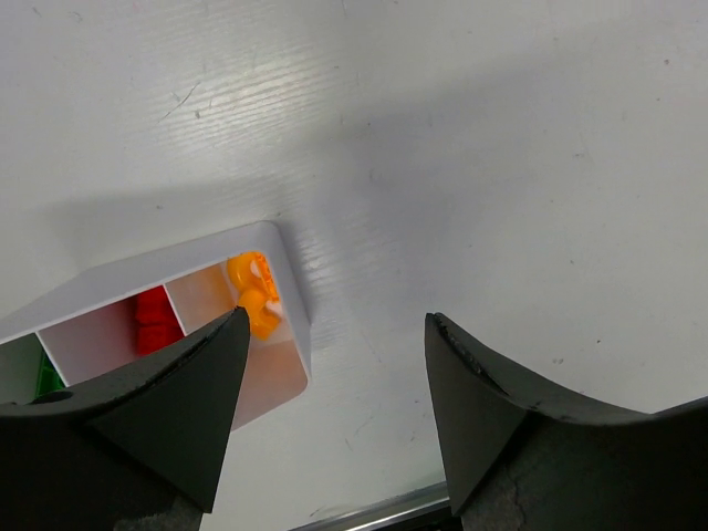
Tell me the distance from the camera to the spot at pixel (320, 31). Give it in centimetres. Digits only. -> 25.8
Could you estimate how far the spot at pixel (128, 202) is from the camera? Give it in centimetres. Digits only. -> 28.3
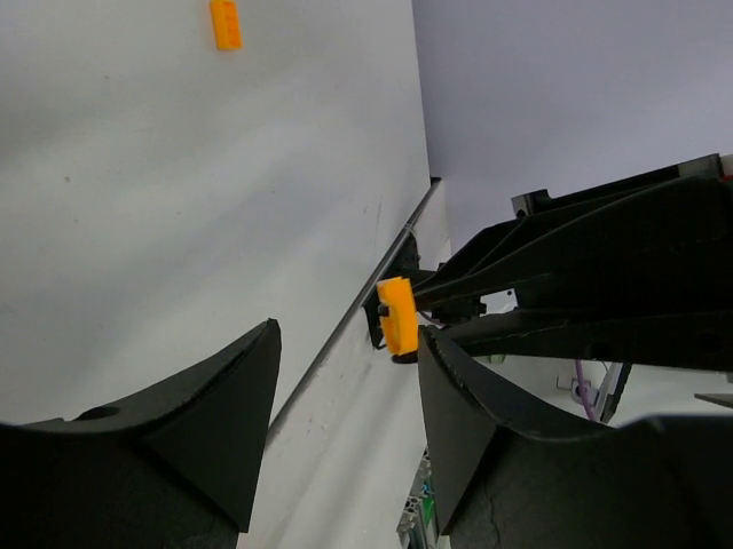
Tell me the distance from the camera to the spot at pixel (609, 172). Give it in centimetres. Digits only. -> 73.0
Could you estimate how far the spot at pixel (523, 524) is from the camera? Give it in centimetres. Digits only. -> 6.1
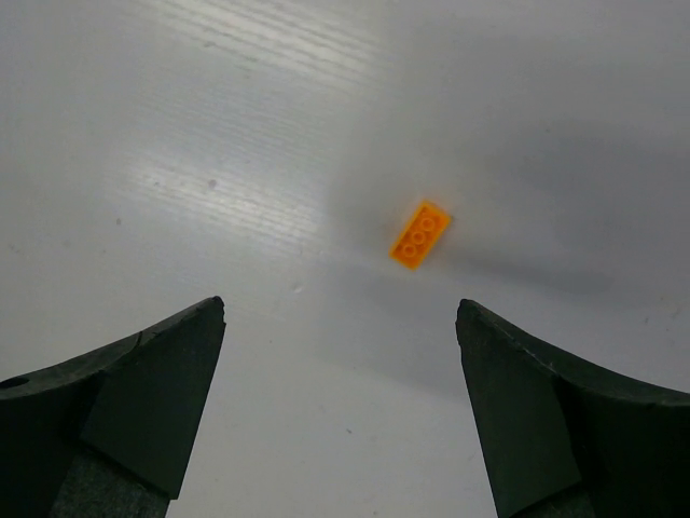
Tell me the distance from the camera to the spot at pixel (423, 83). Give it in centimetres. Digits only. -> 19.1
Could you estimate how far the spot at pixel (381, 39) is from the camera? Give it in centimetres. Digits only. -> 18.8
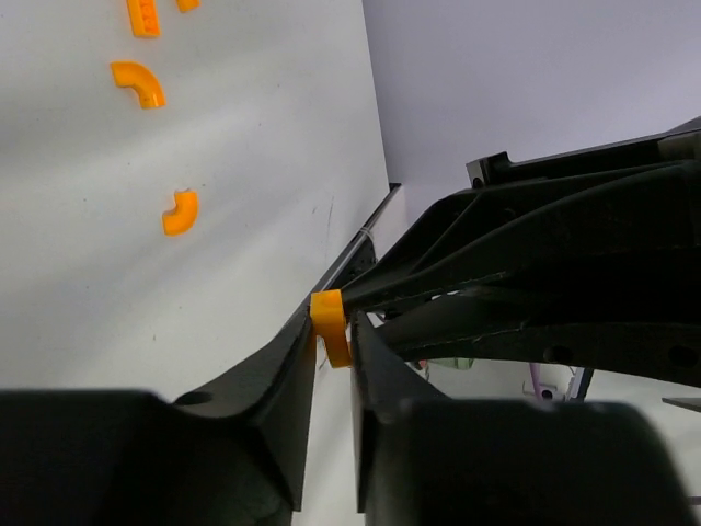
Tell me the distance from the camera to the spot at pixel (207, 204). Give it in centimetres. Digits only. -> 38.5
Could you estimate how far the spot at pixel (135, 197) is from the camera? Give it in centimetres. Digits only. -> 31.6
